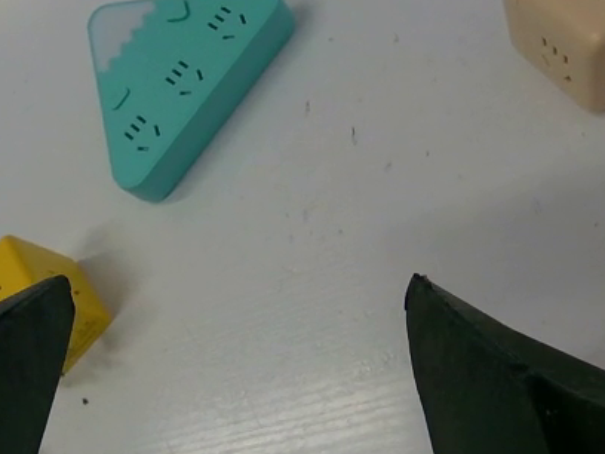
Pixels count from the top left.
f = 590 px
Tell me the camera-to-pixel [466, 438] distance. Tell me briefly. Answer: The depth is 10.9 centimeters.
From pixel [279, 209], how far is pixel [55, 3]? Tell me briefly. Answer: Close to 32.6 centimeters.
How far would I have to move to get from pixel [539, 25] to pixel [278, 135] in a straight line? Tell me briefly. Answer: They're about 15.0 centimeters apart.
